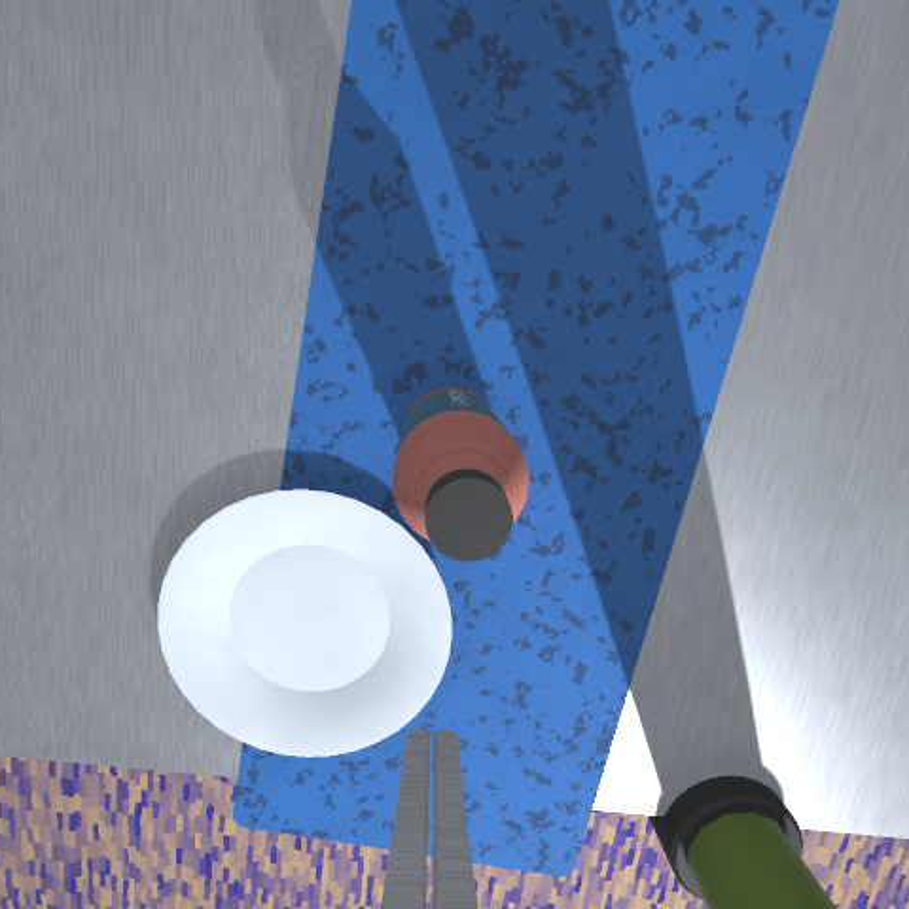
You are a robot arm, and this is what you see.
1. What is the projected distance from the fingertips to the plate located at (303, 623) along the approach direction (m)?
That'd be 0.253m.
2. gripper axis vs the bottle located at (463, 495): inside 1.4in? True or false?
true
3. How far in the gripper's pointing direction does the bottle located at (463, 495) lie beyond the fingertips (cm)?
About 10.0cm, forward only.
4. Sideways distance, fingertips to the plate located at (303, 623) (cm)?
Looks like 8.4cm left.
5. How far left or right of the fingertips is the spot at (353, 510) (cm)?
Maybe 4.8cm left.
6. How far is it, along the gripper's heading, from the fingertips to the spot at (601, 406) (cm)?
Estimated 25.6cm.
